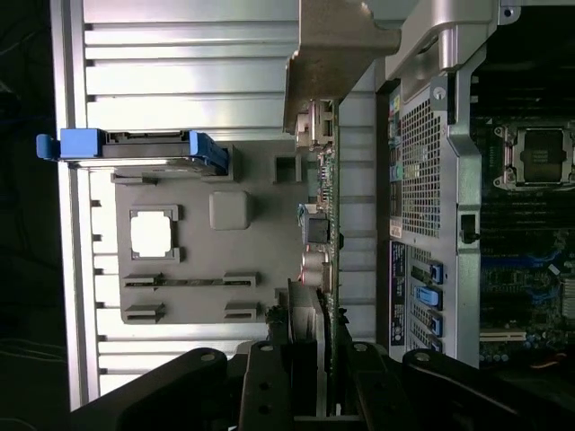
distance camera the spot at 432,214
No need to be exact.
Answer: roughly 28cm
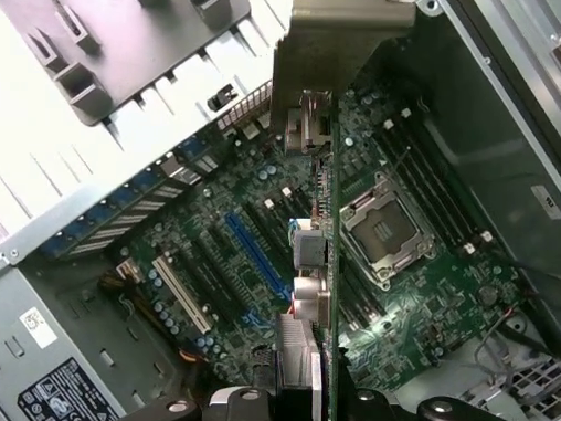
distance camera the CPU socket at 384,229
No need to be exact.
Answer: roughly 43cm
